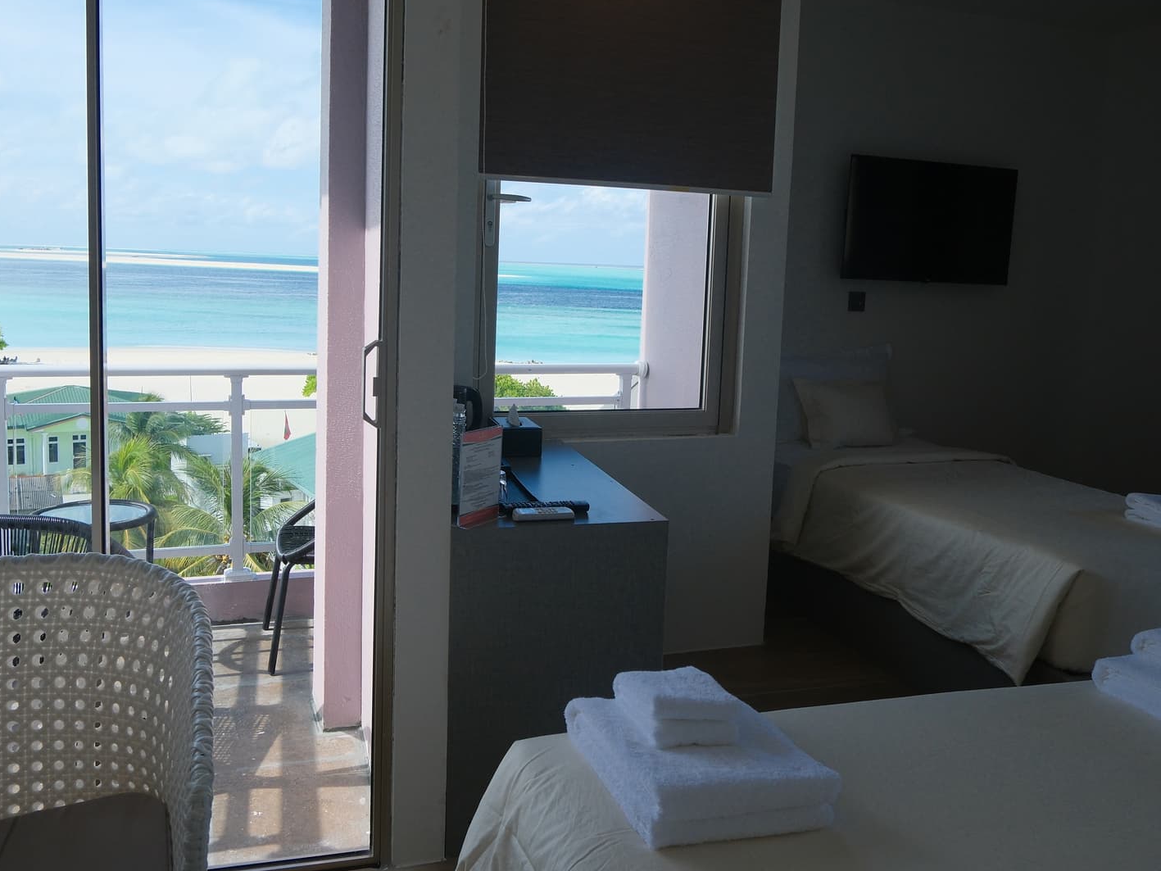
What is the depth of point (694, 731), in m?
1.529
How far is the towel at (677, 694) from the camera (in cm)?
154.4
